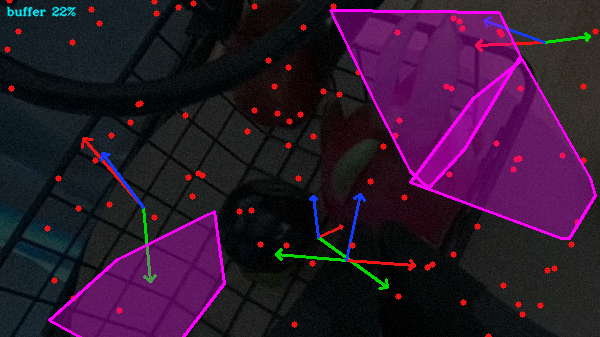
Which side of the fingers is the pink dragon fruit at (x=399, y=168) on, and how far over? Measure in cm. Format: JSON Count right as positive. {"right_cm": 2.9}
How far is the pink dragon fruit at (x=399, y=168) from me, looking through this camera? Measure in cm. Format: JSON {"answer_cm": 27.3}
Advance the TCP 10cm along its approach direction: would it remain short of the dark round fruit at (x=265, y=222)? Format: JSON {"answer": true}
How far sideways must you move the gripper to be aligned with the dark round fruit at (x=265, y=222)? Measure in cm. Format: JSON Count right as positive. {"right_cm": -4.4}
